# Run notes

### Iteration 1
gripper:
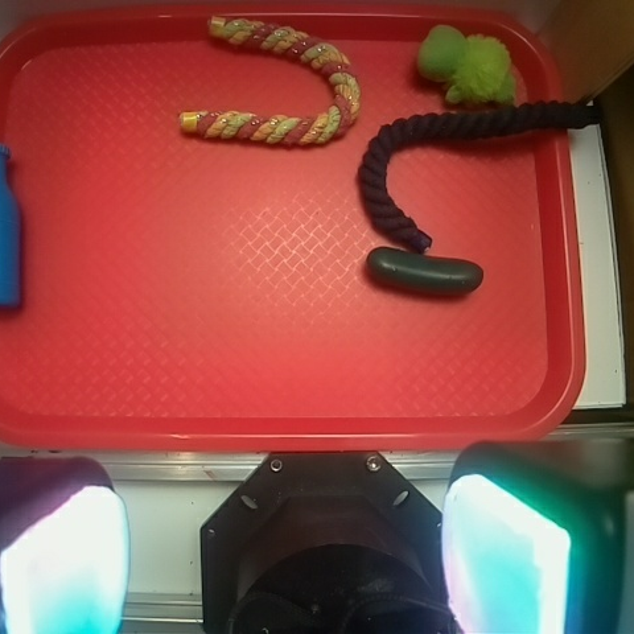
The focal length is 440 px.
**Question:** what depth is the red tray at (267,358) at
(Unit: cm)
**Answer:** 28.9 centimeters


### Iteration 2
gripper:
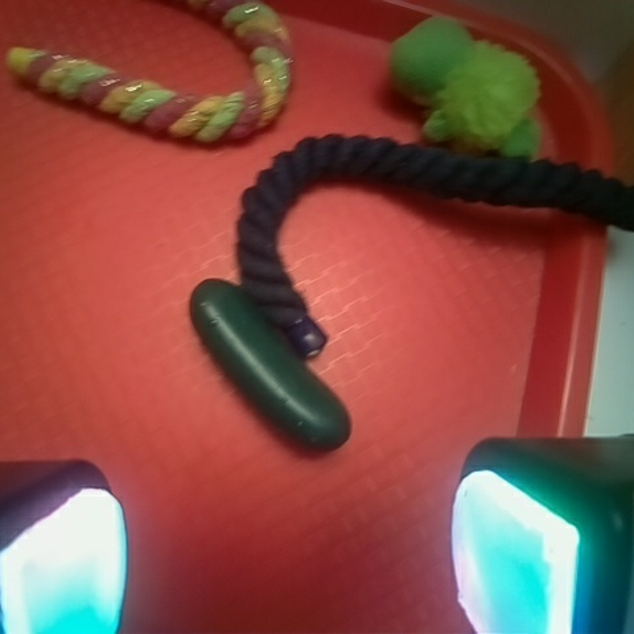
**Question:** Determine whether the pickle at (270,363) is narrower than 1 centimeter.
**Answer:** No

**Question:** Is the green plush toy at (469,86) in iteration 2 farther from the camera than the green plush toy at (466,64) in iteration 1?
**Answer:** No

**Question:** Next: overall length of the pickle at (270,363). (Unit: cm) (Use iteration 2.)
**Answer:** 7.4 centimeters

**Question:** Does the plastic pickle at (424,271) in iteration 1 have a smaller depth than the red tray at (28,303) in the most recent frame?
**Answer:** No

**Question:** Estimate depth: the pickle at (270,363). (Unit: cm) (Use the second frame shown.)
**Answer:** 15.1 centimeters

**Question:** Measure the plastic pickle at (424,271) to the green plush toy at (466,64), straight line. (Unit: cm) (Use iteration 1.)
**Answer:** 14.0 centimeters

